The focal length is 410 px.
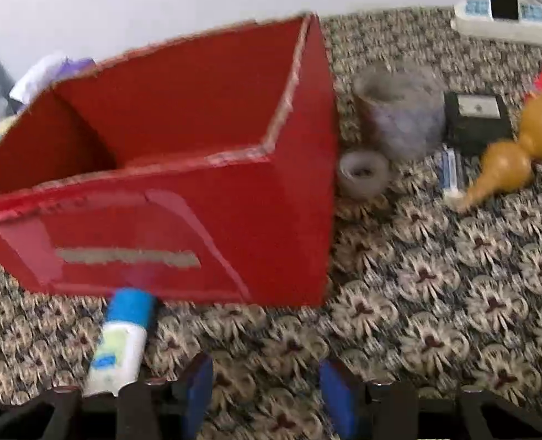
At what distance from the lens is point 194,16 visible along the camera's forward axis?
26.16 inches

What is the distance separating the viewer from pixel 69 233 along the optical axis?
253mm

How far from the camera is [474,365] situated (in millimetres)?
208

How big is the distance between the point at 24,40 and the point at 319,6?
2.027 ft

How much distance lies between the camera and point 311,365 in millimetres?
239

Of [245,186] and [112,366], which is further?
[112,366]

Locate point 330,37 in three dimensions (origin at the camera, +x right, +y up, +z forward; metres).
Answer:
(0.086, 0.270, 0.562)

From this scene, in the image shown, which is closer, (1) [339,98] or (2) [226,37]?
(2) [226,37]

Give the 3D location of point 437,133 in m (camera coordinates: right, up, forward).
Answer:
(0.141, 0.076, 0.327)

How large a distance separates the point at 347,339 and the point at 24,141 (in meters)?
0.346

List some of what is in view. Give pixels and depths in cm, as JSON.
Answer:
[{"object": "black case", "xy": [476, 117], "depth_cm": 32.5}, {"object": "brown gourd", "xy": [526, 147], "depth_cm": 27.0}, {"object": "box", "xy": [167, 230], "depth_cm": 23.0}, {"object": "power strip", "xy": [514, 20], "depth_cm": 42.0}, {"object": "grey tape roll", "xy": [381, 175], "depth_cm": 31.6}]

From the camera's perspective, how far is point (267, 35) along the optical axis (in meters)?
0.316

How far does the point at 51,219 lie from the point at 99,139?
0.722 ft

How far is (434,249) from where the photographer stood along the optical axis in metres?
0.271

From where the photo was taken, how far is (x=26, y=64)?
0.764 m

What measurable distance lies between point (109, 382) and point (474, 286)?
24.9 cm

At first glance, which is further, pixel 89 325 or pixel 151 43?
pixel 151 43

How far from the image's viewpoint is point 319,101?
28.1cm
